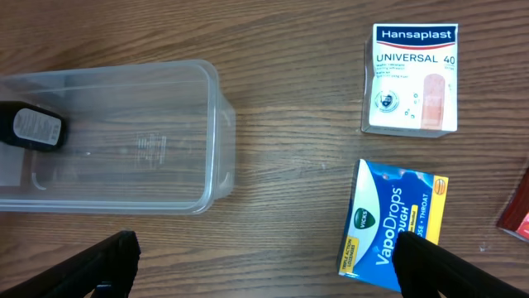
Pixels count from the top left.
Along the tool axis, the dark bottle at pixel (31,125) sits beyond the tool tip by 23 cm.
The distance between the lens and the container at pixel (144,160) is 34 cm.
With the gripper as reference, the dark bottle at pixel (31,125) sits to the left.
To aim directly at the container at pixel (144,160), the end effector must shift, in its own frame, down.
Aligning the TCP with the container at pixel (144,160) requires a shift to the left.
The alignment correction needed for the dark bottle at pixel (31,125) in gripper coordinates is 28 cm to the left and 4 cm down.
